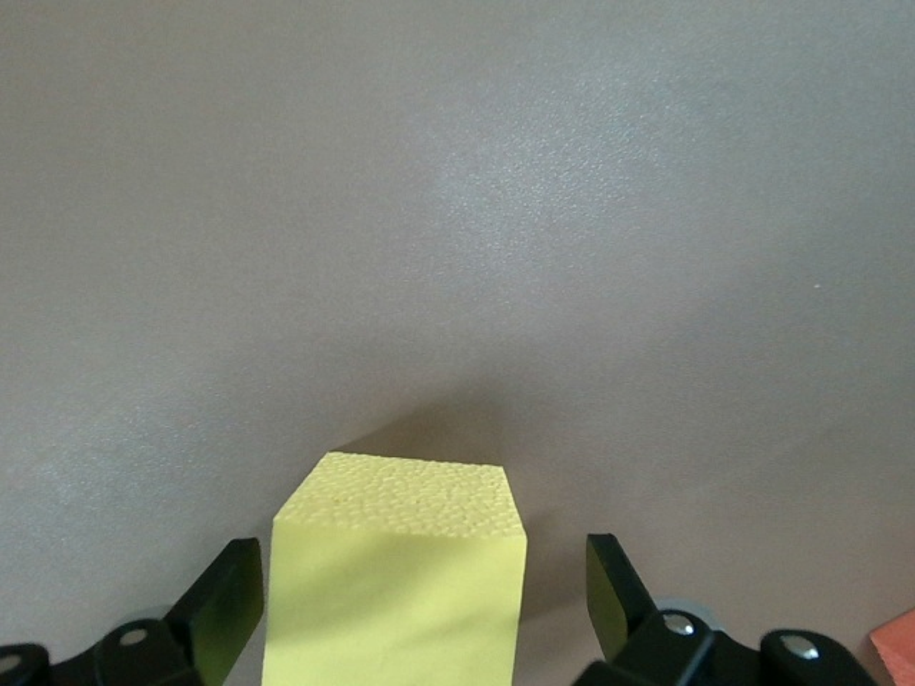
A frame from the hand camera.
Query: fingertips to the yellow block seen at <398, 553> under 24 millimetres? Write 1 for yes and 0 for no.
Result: 0
